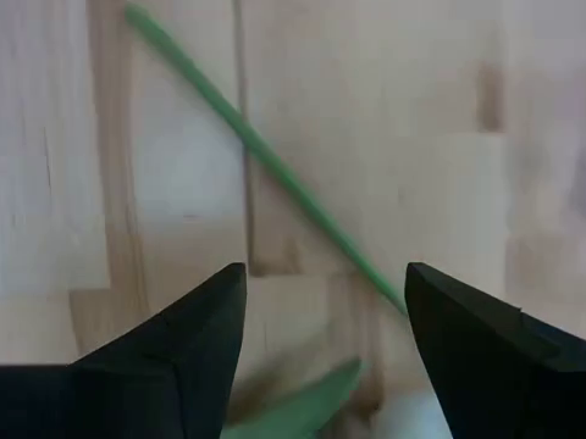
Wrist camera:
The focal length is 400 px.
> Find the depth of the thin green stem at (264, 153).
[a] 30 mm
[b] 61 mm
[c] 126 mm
c
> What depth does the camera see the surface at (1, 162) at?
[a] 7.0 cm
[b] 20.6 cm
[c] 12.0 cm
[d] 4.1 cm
c
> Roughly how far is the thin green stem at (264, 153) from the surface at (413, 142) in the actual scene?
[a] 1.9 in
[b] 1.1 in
a
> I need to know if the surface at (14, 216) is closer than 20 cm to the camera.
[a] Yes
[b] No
a
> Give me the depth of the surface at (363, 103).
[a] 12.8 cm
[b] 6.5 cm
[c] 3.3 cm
a
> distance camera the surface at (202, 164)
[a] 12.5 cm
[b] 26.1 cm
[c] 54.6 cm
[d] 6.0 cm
a
